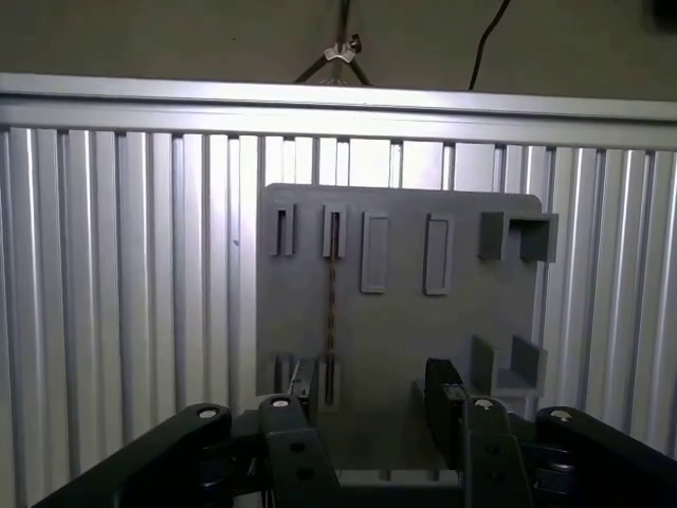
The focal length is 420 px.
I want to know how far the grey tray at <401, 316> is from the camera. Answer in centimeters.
31.0 cm

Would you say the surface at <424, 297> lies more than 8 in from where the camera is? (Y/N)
Y

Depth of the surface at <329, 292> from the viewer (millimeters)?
305 mm

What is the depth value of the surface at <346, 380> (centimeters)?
31.3 cm

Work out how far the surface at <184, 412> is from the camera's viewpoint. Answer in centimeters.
10.5 cm

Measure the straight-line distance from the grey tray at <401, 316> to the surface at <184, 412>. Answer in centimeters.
22.2 cm

